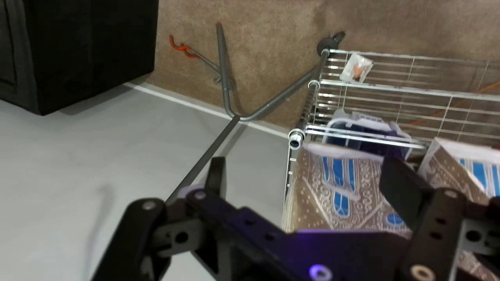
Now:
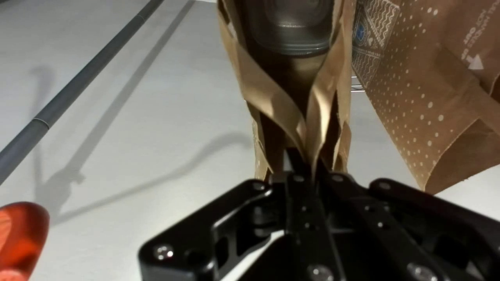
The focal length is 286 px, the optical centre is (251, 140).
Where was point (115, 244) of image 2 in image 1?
out of view
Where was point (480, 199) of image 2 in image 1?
out of view
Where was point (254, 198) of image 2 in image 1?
on the gripper
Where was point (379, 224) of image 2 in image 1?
on the gripper
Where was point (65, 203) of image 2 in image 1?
out of view
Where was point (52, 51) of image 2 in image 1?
[123, 167]
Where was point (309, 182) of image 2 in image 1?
on the gripper
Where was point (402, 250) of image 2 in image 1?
on the gripper
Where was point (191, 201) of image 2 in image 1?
out of view
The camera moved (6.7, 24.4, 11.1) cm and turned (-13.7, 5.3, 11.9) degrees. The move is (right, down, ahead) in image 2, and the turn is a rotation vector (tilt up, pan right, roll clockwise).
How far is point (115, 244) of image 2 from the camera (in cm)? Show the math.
Match in image 1: out of view, so can't triangulate
Estimated depth: about 48.9 cm
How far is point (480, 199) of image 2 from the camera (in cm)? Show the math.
Match in image 1: out of view, so can't triangulate
Estimated depth: about 62.1 cm
